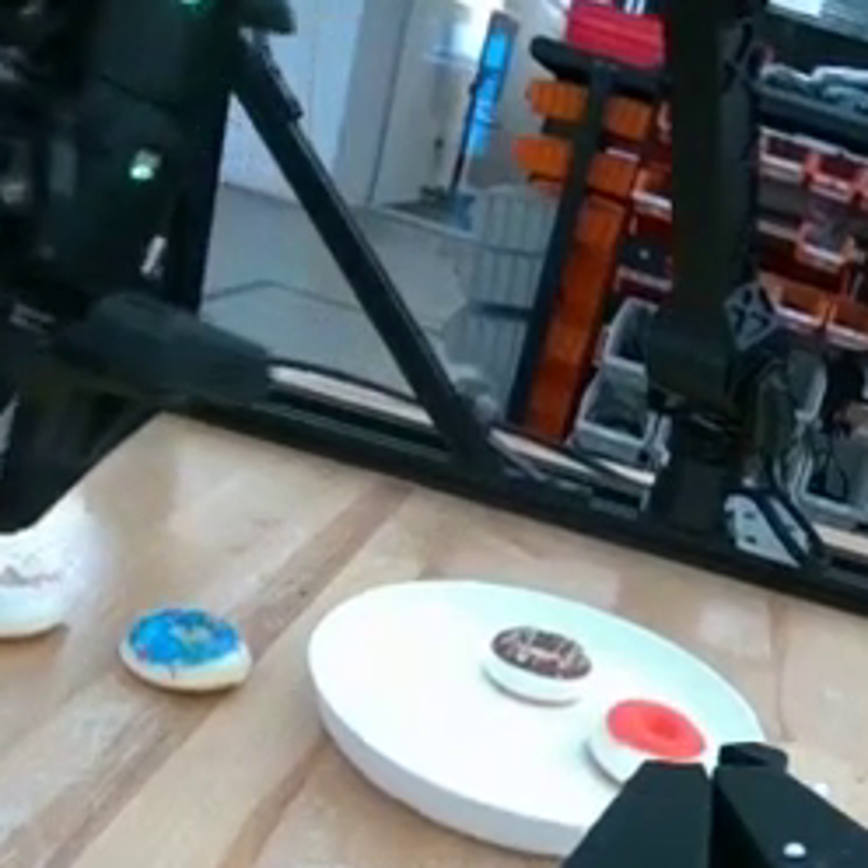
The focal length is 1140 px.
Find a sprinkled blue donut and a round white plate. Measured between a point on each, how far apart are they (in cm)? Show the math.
Sprinkled blue donut: pixel (180, 638), depth ~ 44.9 cm
Round white plate: pixel (474, 750), depth ~ 43.5 cm
Gap in the image plane ~ 12.6 cm
Depth gap = 44.9 - 43.5 = 1.4 cm
Distance = sqrt(gap in the image plane**2 + depth gap**2) = sqrt(12.6**2 + 1.4**2) = 12.7 cm
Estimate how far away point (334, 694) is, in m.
0.43
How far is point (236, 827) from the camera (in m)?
0.37
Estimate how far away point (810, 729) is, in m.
0.55
